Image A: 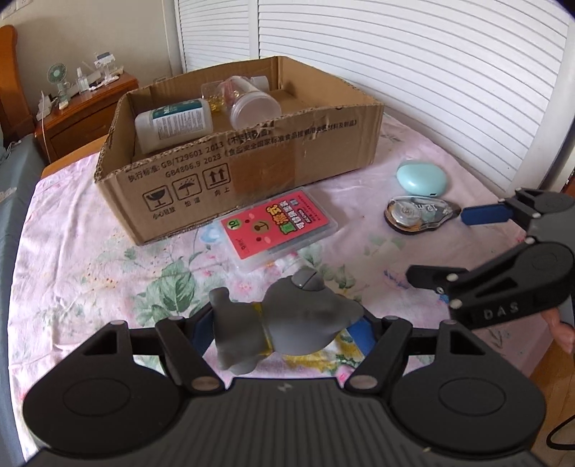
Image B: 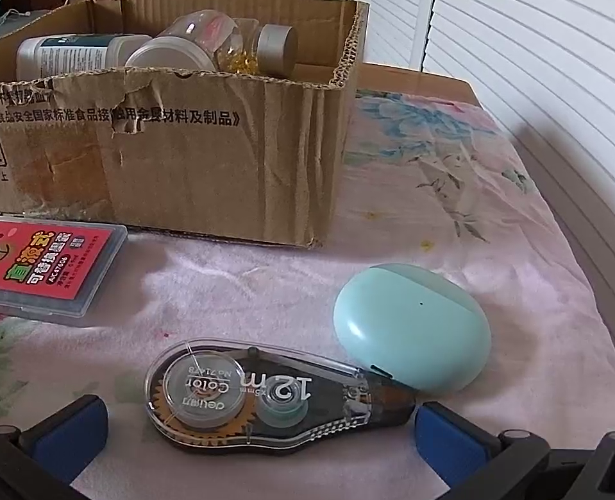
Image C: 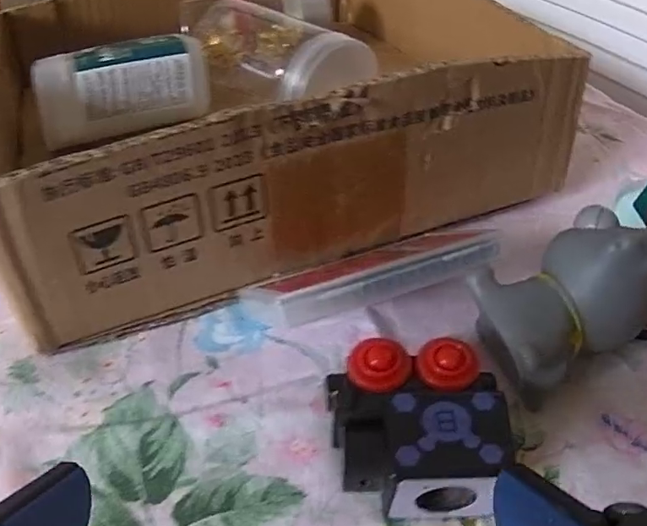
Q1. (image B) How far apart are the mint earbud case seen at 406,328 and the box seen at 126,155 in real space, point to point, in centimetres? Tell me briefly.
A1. I'd say 13 centimetres.

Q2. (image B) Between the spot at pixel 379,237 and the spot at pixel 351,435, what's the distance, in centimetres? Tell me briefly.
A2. Close to 11 centimetres.

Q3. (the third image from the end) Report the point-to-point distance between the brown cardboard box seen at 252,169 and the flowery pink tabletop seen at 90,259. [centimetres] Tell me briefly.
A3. I'd say 17 centimetres.

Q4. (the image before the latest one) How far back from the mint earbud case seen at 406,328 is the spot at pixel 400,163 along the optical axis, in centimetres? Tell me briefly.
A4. Looks like 12 centimetres.

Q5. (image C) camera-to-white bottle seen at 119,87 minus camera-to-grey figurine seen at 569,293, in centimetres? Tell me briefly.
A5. 8 centimetres.

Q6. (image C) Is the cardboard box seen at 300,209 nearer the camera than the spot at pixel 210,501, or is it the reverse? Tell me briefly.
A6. Should be the spot at pixel 210,501.

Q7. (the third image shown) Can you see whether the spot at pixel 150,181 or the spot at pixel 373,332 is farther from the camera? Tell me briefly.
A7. The spot at pixel 373,332.

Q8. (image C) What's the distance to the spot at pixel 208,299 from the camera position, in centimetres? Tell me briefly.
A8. Looks like 24 centimetres.

